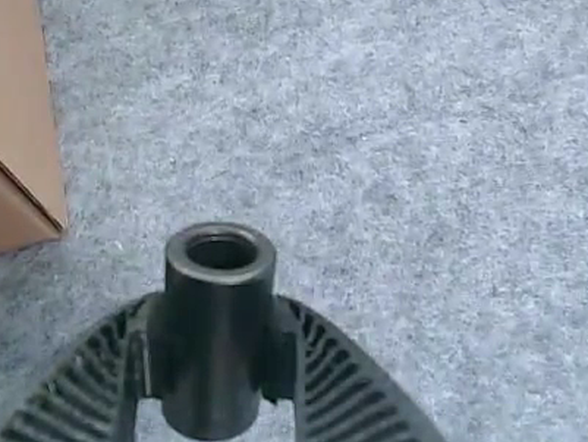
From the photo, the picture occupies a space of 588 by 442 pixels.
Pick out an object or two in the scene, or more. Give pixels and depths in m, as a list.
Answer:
- sleeve [219, 282]: 0.109 m

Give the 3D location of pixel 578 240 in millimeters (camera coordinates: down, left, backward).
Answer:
(6, -89, -207)

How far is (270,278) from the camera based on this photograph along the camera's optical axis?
116mm

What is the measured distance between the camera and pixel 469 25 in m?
0.245

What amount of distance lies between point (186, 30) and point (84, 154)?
65 millimetres

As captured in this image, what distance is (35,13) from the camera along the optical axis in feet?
0.854

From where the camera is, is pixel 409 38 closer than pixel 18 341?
No

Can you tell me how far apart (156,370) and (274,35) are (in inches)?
6.60

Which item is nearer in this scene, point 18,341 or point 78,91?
point 18,341

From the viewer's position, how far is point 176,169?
23.2 centimetres

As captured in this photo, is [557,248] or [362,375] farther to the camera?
[557,248]

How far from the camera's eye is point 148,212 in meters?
0.226

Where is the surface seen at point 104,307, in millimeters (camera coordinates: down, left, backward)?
(28, 60, -213)

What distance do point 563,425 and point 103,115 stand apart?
0.184 meters

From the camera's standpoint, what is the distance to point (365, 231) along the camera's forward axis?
0.215 metres

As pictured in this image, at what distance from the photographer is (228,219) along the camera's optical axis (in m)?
0.221

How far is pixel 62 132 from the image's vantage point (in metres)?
0.243
